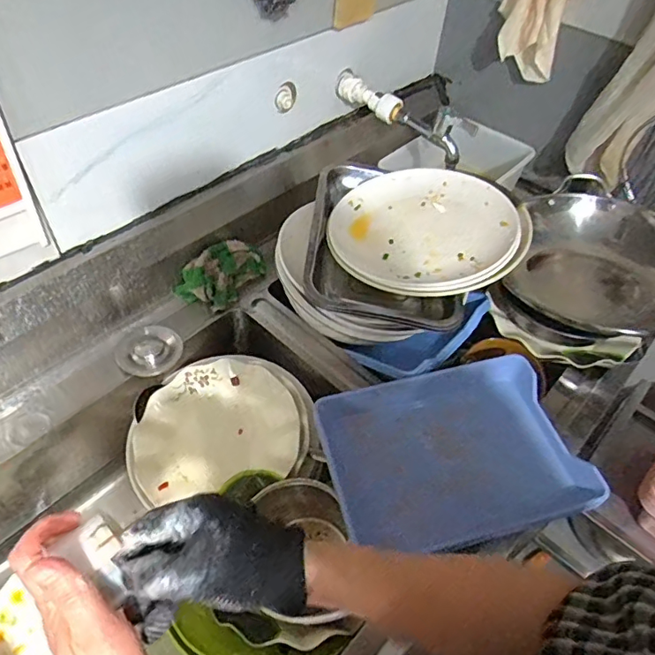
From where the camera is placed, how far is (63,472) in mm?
718

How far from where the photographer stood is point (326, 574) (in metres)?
0.348

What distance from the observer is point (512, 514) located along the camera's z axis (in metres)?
0.568

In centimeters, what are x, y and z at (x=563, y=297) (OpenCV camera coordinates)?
(38.3, -4.9, 83.8)

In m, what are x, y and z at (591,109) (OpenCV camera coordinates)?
(0.402, -0.332, 0.790)

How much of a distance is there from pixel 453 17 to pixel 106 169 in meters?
0.794

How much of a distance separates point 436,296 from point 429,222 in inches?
5.93

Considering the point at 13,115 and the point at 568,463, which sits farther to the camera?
the point at 568,463

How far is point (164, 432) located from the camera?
2.245 ft

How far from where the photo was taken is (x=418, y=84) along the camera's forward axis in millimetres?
1113

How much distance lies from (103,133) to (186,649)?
0.597m

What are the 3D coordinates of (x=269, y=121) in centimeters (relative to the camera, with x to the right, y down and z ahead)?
(-9.1, -32.6, 81.8)

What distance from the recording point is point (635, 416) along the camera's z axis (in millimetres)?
1187

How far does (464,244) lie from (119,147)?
18.51 inches

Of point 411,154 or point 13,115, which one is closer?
point 13,115

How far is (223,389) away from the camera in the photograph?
0.721m

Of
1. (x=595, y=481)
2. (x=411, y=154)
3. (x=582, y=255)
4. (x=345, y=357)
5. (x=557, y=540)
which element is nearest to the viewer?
(x=595, y=481)

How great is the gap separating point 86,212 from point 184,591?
1.652 feet

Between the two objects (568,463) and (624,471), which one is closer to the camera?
(568,463)

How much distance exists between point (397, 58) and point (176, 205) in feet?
2.053

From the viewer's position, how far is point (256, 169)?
0.845 m

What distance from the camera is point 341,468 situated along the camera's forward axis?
584mm

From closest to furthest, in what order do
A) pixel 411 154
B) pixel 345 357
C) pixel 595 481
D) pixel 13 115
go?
pixel 13 115 < pixel 595 481 < pixel 345 357 < pixel 411 154
